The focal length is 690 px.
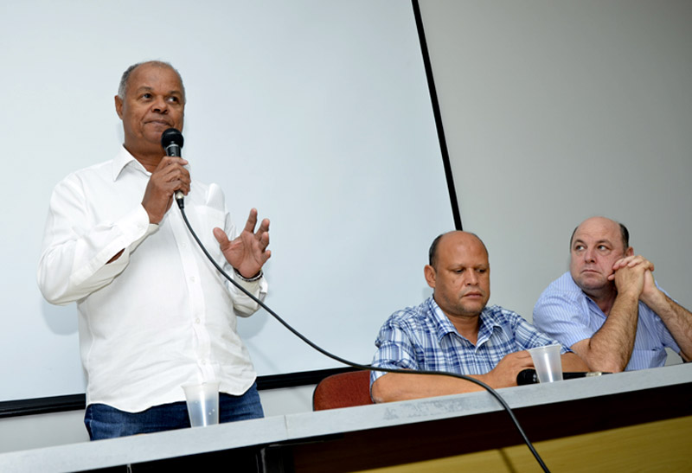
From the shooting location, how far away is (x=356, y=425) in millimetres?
930

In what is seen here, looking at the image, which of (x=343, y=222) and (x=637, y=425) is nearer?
(x=637, y=425)

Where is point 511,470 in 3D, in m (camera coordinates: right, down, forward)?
(0.26, 0.37, 1.09)

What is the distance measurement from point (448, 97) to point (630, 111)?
39.0 inches

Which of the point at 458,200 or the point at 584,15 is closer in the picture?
the point at 458,200

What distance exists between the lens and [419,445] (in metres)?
1.01

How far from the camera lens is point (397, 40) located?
2.81 meters

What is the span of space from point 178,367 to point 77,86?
3.70 feet

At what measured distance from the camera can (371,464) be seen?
3.20 feet

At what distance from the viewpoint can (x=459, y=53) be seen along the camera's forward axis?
2975mm

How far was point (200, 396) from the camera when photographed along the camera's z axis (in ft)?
3.51

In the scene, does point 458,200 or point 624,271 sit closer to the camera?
point 624,271

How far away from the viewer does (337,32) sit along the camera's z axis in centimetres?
267

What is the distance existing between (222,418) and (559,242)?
188 centimetres

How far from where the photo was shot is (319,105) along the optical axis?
255 cm

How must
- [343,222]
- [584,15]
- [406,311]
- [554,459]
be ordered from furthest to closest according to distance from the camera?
[584,15] > [343,222] > [406,311] > [554,459]

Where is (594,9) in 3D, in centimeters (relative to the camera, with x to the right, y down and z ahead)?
(122, -111, 336)

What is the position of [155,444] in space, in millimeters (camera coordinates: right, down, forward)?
(-230, 250, 828)

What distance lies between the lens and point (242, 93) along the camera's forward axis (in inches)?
95.5

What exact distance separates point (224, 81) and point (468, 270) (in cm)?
110

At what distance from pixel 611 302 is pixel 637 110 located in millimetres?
1325

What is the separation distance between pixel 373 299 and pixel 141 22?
124 centimetres

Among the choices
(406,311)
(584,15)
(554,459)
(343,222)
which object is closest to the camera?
(554,459)
